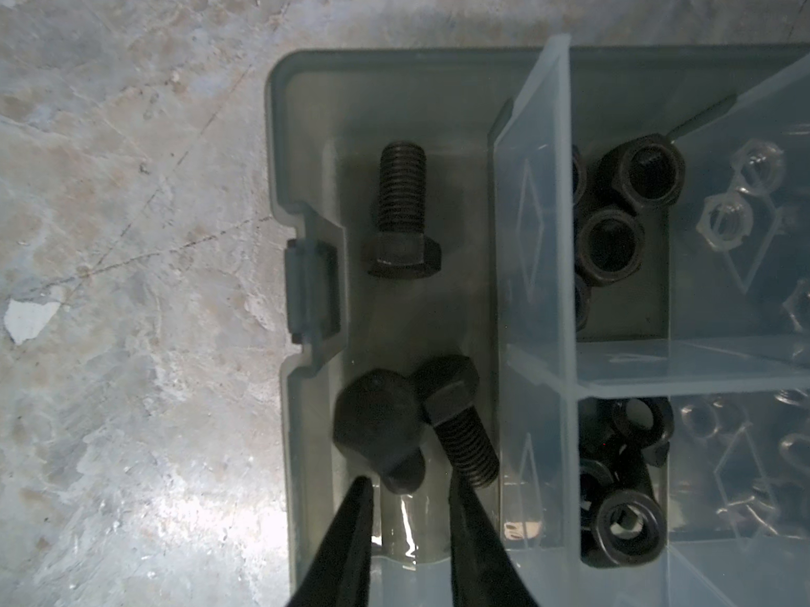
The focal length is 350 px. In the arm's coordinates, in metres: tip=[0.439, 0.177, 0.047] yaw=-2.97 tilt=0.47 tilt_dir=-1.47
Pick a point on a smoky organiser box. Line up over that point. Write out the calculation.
Smoky organiser box: pixel (279, 149)
Where the gripper would land: (399, 472)
Gap right in the picture ≈ -0.032 m
Gap up in the picture ≈ 0.085 m
Picture right, in the arm's axes = (cos(yaw), sin(yaw)) = (cos(-2.97), sin(-2.97)) = (-0.985, -0.171)
Picture up, in the arm's axes = (-sin(yaw), cos(yaw)) = (0.171, -0.985)
Move = gap right × picture right + gap up × picture up = -0.032 × (-0.985, -0.171) + 0.085 × (0.171, -0.985) = (0.046, -0.078) m
Goal = tip + move = (0.439, 0.177) + (0.046, -0.078) = (0.485, 0.099) m
Distance to move = √(0.046² + (-0.078)²) = 0.091 m
Already lined up (within 0.02 m)? 0.091 ≥ 0.02, so no
